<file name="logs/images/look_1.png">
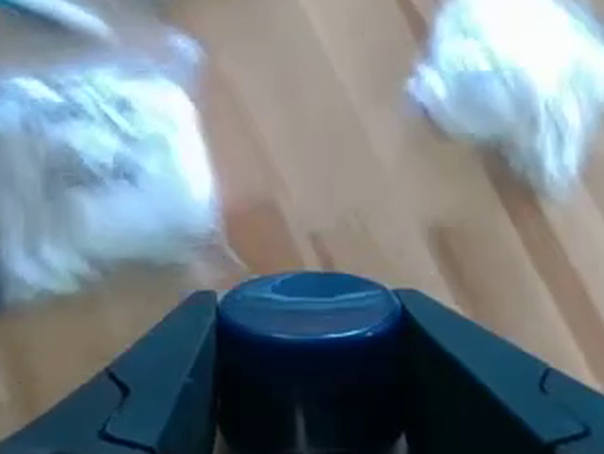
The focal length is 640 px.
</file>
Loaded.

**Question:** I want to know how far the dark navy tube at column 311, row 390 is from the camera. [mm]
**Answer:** Around 87 mm

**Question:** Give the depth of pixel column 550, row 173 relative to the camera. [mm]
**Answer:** Around 287 mm

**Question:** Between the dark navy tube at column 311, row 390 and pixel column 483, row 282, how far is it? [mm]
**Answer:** Around 215 mm

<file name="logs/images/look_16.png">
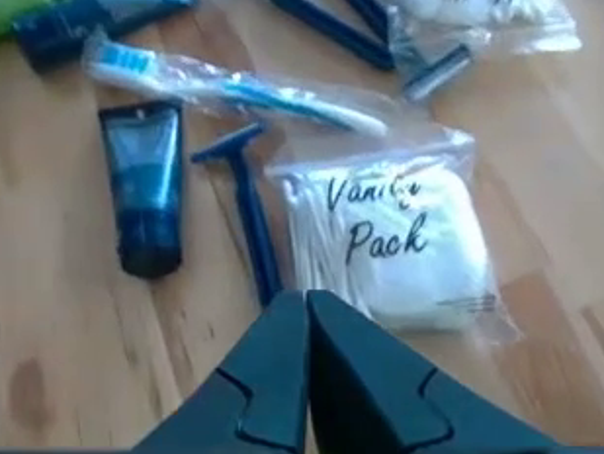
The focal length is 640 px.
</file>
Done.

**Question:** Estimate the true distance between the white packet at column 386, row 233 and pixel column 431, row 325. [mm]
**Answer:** Around 43 mm

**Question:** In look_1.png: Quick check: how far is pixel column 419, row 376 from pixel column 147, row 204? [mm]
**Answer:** Around 163 mm

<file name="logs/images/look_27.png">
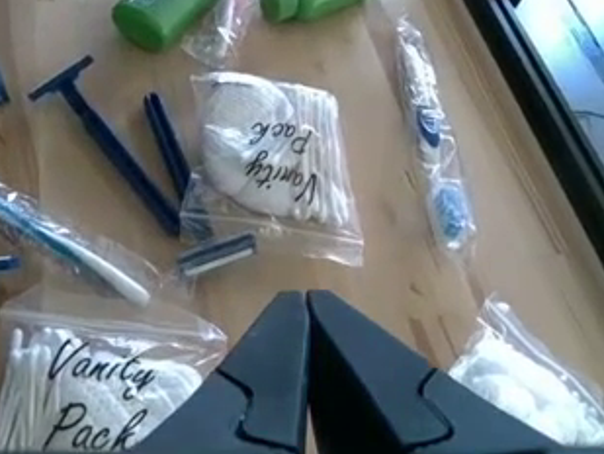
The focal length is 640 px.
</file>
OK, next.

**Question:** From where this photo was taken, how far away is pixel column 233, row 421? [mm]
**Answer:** Around 63 mm

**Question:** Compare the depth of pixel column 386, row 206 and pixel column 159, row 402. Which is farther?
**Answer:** Pixel column 386, row 206

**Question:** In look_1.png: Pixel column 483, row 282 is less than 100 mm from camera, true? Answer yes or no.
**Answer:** No

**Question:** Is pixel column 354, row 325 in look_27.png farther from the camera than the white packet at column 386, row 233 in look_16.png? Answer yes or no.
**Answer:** No

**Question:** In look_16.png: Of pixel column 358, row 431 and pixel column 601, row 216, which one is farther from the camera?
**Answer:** Pixel column 601, row 216

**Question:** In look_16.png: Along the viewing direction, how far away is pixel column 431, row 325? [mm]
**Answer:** Around 276 mm

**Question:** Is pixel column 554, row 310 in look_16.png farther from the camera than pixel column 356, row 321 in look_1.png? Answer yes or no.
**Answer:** Yes

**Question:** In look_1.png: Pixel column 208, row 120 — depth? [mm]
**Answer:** Around 268 mm

